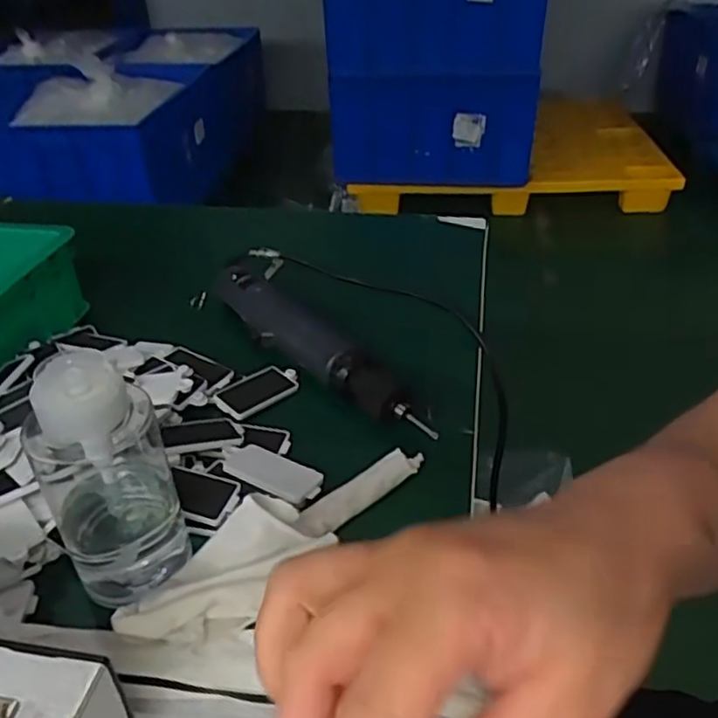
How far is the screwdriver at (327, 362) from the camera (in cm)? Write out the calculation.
Opposite edges: (217, 277), (439, 435)
Real size across the line of sight ≈ 21.3 cm
Apparent size = sqrt((439 - 217)^2 + (435 - 277)^2) = 272 px
Focal length ≈ 680 px
Distance = focal length * real size / apparent size = 680 * 21.3 / 272 = 53.2 cm
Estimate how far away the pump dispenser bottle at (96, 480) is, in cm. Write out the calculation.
Opposite edges: (57, 354), (155, 586)
Real size across the line of sight ≈ 12.8 cm
Apparent size = sqrt((155 - 57)^2 + (586 - 354)^2) = 252 px
Distance = focal length * real size / apparent size = 680 * 12.8 / 252 = 34.5 cm
